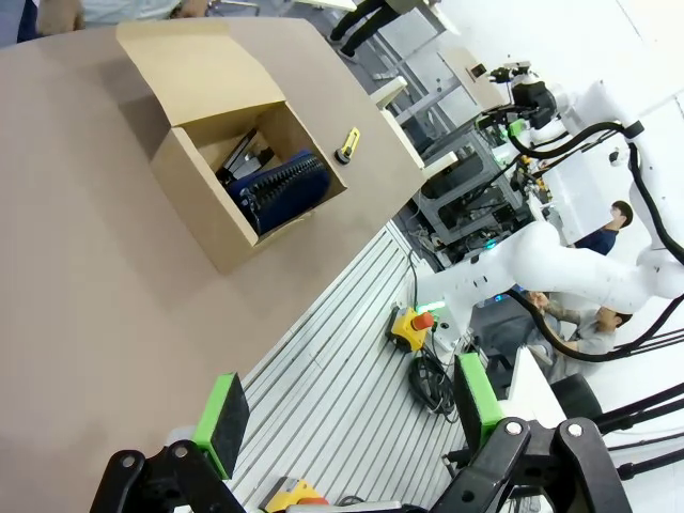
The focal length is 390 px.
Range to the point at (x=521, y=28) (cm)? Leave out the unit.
307.9
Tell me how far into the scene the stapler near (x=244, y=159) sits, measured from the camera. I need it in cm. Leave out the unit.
57.6
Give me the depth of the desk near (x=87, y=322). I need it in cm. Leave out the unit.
34.8
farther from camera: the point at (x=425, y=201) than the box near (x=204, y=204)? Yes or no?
Yes.
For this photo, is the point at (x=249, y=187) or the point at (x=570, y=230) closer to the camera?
point at (x=249, y=187)
